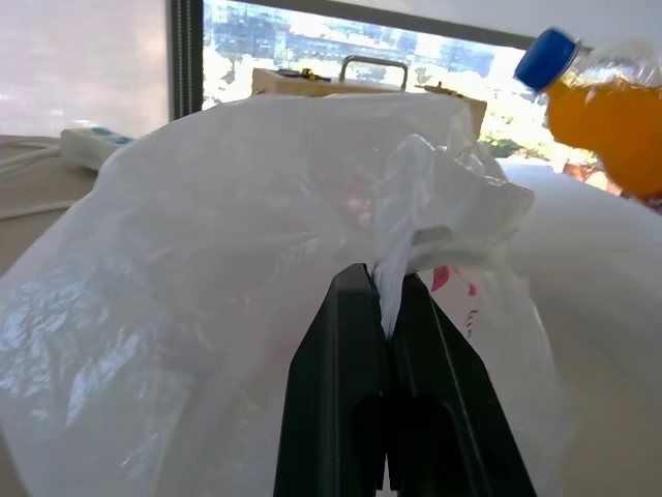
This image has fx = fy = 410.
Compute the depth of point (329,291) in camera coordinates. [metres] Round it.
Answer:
0.08
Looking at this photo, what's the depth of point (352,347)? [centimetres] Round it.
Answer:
6
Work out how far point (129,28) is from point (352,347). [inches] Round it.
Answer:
33
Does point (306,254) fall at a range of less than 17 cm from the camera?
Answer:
Yes.
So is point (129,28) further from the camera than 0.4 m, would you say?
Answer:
Yes.
